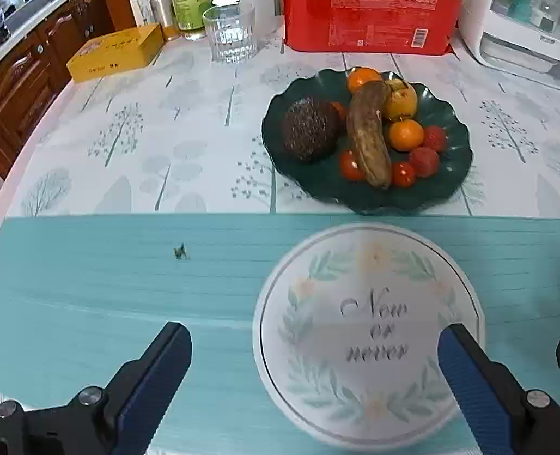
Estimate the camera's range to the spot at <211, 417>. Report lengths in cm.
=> 23.6 centimetres
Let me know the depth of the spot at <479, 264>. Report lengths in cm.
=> 28.5 centimetres
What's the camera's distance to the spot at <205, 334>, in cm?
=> 27.4 centimetres
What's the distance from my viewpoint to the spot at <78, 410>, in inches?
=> 2.6 inches
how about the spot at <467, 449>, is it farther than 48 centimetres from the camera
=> No
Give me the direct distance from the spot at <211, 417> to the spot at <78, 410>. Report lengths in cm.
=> 20.0 centimetres
